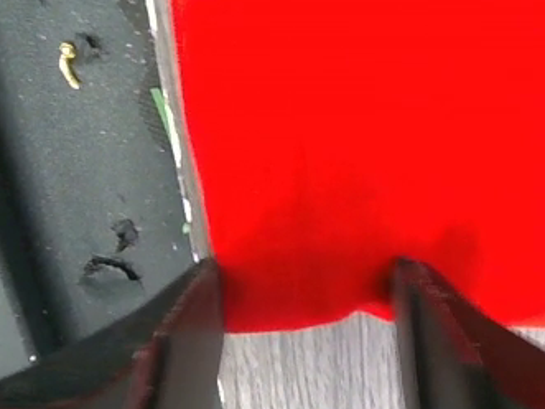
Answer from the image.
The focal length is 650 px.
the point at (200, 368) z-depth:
119 mm
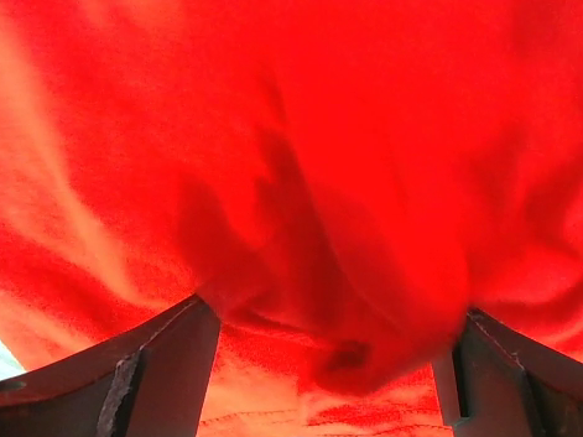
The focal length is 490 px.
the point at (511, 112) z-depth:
110 mm
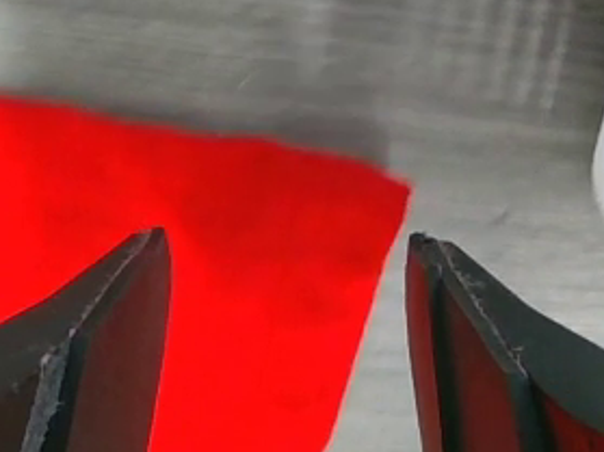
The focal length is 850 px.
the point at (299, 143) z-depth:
170 mm
